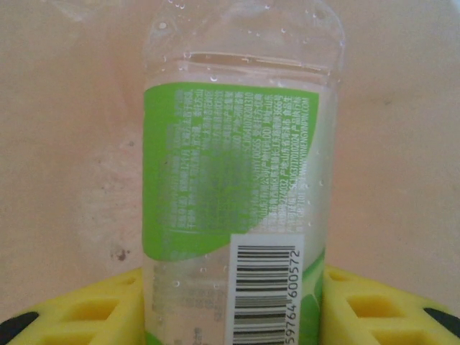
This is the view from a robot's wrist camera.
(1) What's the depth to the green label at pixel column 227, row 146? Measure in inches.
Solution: ~2.5 inches
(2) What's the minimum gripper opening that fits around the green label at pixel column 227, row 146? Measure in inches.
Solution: ~1.5 inches
